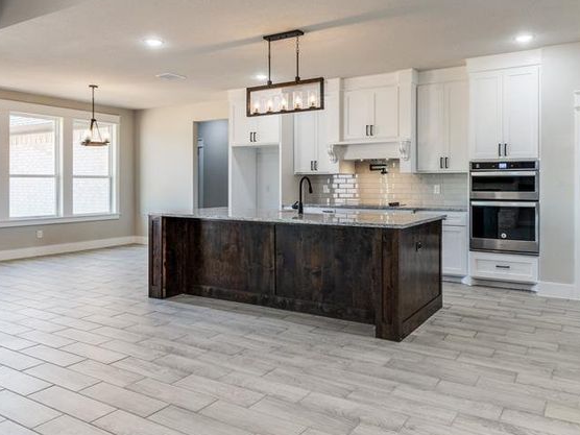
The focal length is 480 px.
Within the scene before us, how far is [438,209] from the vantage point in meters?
6.17

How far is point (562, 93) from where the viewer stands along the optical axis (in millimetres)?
4956

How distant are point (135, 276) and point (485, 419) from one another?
197 inches

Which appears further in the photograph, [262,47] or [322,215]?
[262,47]

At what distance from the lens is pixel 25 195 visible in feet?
26.7

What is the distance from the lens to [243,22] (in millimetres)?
4408

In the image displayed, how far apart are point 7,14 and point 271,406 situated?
14.3 ft

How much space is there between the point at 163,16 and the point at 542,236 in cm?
449

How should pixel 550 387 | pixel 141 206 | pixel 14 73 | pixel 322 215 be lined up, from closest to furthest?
pixel 550 387
pixel 322 215
pixel 14 73
pixel 141 206

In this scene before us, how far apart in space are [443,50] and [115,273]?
16.7ft

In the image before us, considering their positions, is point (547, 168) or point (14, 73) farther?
point (14, 73)

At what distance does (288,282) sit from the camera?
4537 millimetres

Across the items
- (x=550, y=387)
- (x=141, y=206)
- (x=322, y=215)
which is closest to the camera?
(x=550, y=387)

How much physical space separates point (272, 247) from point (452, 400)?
227cm

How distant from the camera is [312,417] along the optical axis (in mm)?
2614

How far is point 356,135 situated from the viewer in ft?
21.9

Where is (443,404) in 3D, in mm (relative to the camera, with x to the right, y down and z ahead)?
(868, 1043, 2731)

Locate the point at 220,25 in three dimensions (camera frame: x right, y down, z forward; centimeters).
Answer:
(-66, -183, 450)

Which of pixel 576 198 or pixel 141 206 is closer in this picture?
pixel 576 198

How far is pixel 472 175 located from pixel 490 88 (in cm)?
105

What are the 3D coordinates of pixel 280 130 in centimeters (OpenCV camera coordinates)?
(-14, -132, 723)

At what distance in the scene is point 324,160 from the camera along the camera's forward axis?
7.07 metres

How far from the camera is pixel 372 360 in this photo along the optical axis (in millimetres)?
3420
